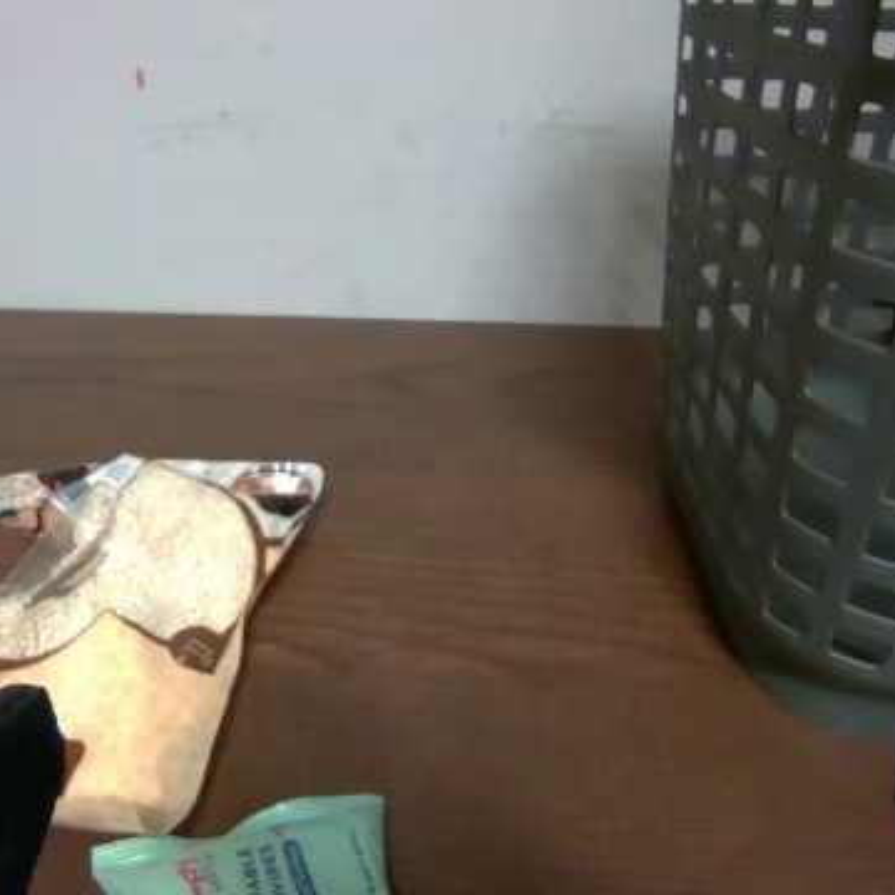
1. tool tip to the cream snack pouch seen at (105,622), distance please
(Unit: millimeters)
252 millimeters from the fingertips.
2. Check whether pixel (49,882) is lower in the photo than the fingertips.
Yes.
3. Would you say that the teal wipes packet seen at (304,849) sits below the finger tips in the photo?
Yes.
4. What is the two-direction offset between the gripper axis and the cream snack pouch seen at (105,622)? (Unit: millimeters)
The in-plane displacement from the gripper axis to the cream snack pouch seen at (105,622) amounts to 129 millimeters to the left and 124 millimeters down.
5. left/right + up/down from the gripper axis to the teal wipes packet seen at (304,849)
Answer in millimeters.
You'd move 38 millimeters to the left and 128 millimeters down.
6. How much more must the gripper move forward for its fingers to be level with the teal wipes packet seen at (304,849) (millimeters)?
Still 83 millimeters.
